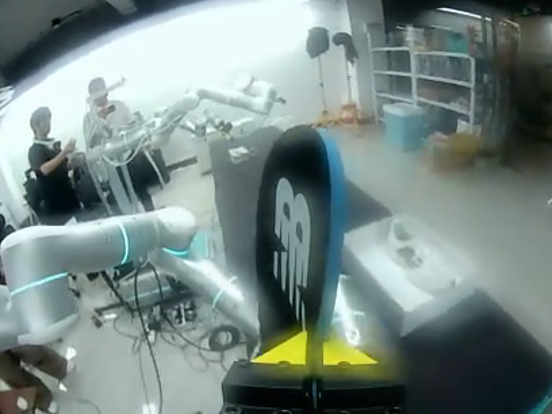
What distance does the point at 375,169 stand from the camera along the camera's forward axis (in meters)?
3.35

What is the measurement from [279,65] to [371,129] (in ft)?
6.46

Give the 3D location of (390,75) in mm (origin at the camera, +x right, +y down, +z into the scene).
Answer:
(1874, -2322, 4262)

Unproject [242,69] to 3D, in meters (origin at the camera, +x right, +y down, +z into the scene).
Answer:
(-0.568, -2.119, 4.050)

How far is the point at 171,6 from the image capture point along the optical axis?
3287 millimetres

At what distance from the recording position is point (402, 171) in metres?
3.17

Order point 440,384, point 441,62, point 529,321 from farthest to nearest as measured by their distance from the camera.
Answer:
point 441,62
point 529,321
point 440,384

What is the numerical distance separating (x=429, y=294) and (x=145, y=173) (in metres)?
4.11

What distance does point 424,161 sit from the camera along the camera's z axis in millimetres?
3171

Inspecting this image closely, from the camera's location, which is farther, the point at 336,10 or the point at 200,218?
the point at 336,10

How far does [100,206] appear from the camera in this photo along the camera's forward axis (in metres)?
1.98

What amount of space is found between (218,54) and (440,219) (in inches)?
147.20

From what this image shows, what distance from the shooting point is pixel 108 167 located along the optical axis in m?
1.78

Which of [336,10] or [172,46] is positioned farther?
[336,10]

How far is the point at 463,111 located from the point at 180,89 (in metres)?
3.89

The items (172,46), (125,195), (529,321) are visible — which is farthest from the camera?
(172,46)

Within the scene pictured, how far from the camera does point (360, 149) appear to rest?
4.00 m

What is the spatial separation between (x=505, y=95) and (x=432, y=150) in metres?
1.31

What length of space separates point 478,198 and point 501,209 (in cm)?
28.7

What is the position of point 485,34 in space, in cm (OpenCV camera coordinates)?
(221.1, -203.3, 211.5)

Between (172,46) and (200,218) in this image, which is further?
(172,46)

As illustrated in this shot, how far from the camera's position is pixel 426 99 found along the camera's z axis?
3.41 metres

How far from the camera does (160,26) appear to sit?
3377mm
